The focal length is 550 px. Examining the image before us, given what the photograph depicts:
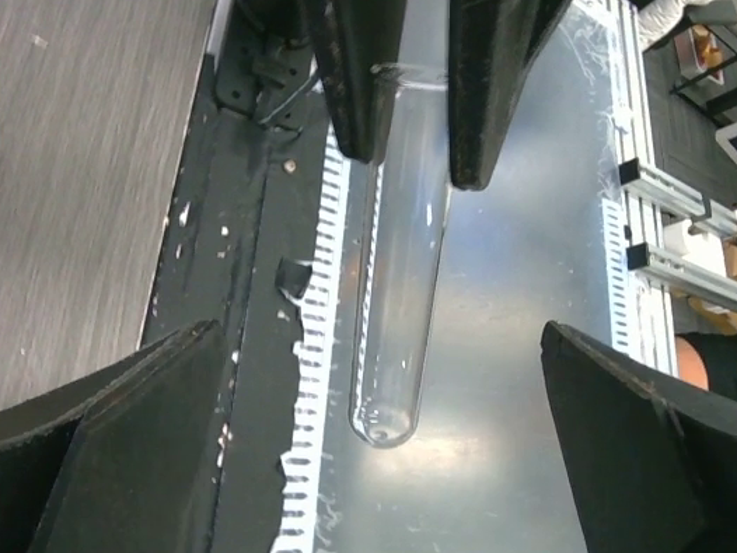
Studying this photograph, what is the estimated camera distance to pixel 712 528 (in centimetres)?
7.1

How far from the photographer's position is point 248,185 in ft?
1.314

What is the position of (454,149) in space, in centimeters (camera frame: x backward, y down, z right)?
(-10.8, -2.5, 1.7)

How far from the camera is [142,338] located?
1.113 ft

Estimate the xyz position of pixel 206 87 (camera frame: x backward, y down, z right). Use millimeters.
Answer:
(-400, -138, -117)

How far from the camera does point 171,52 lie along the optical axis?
393 millimetres

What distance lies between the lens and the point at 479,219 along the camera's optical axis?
1.703 ft

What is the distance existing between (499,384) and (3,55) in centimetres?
43.1

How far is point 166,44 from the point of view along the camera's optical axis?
0.391 metres

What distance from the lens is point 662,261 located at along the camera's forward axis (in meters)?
0.628

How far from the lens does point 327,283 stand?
1.363 feet

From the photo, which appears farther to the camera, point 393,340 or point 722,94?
point 722,94

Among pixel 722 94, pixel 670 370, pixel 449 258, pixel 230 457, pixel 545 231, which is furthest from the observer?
pixel 722 94

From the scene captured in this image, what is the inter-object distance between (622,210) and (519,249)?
206 mm

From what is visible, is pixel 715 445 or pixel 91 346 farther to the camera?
pixel 91 346

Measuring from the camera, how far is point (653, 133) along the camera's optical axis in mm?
2544

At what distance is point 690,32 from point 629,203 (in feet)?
9.527

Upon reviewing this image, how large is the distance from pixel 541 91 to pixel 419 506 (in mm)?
470

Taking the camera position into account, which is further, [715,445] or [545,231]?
[545,231]

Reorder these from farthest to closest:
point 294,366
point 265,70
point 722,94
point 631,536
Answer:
point 722,94, point 265,70, point 294,366, point 631,536

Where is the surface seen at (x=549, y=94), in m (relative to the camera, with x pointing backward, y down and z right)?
(-0.631, -0.215, 0.214)

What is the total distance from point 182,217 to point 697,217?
26.25 inches

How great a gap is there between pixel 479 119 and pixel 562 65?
64.4 cm
